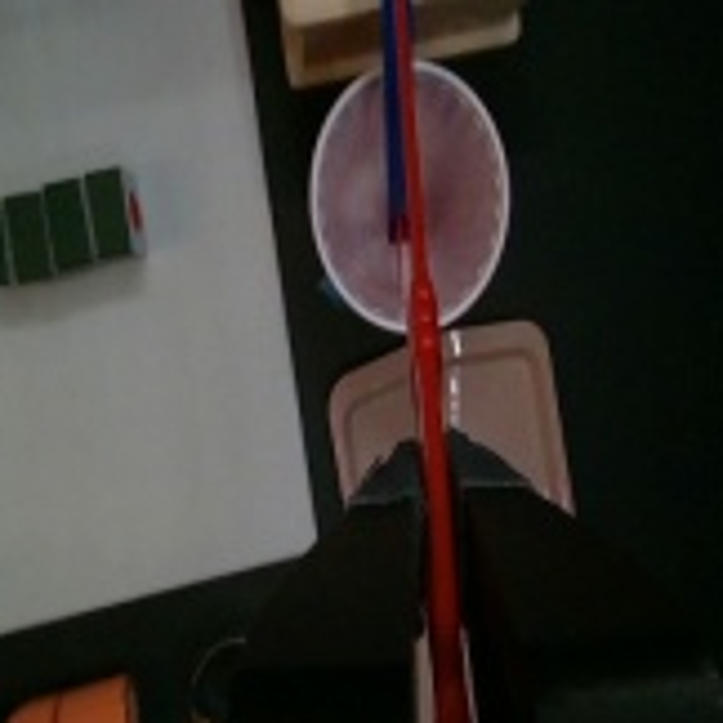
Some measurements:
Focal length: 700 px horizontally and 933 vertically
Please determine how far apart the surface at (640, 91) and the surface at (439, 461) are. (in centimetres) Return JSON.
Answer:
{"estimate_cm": 41.7}
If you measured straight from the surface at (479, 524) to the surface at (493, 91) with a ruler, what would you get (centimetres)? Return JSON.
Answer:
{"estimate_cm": 39.7}
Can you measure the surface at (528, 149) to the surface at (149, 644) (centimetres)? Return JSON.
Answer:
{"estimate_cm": 35.3}
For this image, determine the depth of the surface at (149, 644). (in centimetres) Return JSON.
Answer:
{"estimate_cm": 46.4}
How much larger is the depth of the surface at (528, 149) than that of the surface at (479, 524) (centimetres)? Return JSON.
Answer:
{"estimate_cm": 36.4}
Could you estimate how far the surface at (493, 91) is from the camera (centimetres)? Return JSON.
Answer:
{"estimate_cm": 46.1}
